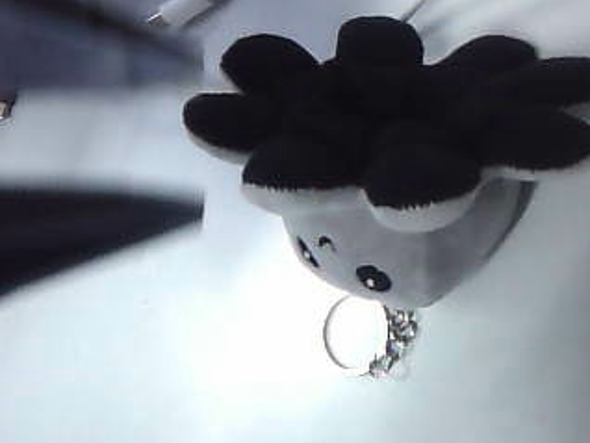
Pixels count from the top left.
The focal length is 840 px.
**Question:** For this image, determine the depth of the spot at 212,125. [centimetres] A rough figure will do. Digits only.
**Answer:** 19

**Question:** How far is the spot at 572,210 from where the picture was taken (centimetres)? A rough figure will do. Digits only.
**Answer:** 21

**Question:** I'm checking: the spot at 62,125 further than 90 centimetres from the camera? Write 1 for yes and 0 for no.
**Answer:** 0

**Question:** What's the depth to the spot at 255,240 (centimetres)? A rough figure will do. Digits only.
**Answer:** 28

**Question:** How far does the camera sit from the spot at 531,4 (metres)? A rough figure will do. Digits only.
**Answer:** 0.22

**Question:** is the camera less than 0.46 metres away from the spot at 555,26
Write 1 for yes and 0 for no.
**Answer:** 1

